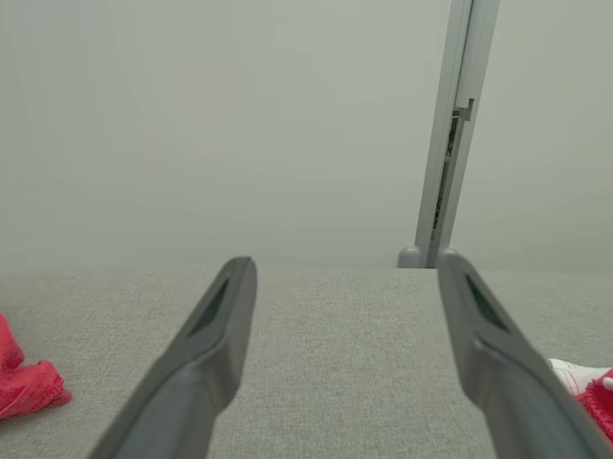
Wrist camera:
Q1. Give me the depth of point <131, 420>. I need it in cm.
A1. About 6.7 cm

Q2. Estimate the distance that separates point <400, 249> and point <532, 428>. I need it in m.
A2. About 0.766 m

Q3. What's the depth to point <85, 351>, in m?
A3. About 0.330 m

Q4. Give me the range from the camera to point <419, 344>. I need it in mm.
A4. About 334 mm

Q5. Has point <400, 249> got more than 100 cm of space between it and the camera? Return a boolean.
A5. False

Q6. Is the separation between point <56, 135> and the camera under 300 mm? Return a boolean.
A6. False

